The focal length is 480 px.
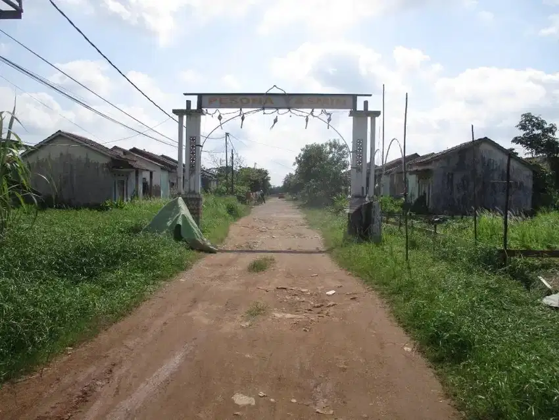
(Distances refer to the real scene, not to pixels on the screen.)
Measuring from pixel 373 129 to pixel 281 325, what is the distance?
34.6 feet

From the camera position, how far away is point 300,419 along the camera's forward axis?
399 centimetres

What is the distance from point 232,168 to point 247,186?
6801 mm

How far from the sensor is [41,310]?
574 centimetres

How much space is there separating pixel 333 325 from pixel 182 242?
271 inches

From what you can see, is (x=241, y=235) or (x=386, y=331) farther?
(x=241, y=235)

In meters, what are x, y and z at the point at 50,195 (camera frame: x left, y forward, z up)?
(12.01, 25.02, 0.74)

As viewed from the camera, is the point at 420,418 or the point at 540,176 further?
the point at 540,176

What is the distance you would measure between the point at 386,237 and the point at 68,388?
10988mm

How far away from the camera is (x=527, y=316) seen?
6.17 m

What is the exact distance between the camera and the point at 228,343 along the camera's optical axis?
577 centimetres

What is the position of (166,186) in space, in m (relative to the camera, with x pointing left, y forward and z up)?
(9.14, 38.69, 1.89)

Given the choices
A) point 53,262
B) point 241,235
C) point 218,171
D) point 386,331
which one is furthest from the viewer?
point 218,171

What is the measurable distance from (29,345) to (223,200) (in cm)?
2657

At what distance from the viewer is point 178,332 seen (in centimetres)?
619

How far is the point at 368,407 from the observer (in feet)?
13.7

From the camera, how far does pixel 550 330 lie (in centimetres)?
549

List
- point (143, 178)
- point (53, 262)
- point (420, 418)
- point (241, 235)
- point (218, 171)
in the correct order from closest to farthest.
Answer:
point (420, 418) < point (53, 262) < point (241, 235) < point (143, 178) < point (218, 171)

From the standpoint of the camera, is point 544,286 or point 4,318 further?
point 544,286

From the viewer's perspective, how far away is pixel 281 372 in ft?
16.1

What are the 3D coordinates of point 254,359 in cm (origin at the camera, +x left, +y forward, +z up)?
(27, 524, -164)

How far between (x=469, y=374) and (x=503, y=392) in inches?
27.5

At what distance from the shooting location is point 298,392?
4465 mm
